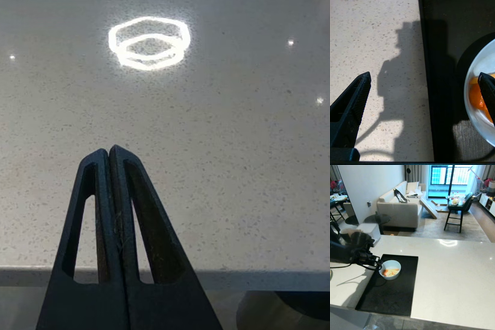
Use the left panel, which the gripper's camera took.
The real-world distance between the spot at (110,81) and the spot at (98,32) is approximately 12.8 cm.
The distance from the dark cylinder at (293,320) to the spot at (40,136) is 72.2 cm.
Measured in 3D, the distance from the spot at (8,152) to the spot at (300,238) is 29.8 cm.
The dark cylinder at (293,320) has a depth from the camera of 89.1 cm.
